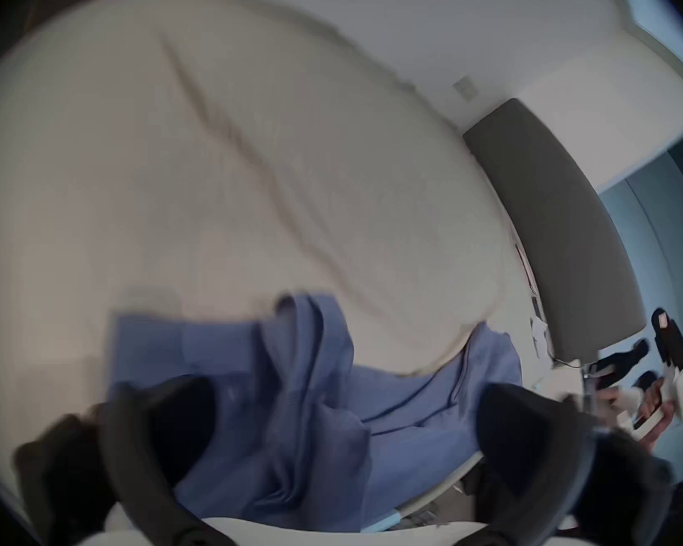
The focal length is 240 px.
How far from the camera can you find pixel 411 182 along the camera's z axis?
35.5 centimetres

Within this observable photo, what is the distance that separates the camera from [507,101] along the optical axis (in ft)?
3.25

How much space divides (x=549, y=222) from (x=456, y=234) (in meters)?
0.90

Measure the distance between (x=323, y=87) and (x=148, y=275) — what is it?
38.9 centimetres

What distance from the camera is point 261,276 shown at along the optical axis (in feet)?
0.50

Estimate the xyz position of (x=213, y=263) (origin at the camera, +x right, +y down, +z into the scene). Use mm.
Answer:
(-80, -6, 133)

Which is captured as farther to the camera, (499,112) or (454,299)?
(499,112)

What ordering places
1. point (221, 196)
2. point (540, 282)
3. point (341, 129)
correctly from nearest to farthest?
point (221, 196), point (341, 129), point (540, 282)

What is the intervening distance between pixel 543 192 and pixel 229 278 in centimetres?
134.7

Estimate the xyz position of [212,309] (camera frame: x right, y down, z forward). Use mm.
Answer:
(-75, 21, 123)

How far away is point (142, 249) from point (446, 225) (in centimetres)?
41.0

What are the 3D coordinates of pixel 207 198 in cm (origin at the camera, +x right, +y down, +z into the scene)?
(-9.4, -5.2, 14.4)

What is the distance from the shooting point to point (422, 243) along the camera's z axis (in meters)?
0.30

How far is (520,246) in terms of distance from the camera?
910 millimetres

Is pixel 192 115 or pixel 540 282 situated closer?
pixel 192 115

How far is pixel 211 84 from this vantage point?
0.579 feet

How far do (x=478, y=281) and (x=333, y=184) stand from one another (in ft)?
1.02

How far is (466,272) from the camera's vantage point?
35.8 centimetres

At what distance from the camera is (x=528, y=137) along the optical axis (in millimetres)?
899

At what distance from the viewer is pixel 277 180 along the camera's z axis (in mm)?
188

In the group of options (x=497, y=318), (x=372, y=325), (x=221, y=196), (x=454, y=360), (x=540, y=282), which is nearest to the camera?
(x=221, y=196)

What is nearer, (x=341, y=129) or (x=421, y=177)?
(x=341, y=129)

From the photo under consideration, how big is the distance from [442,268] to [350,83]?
437 mm
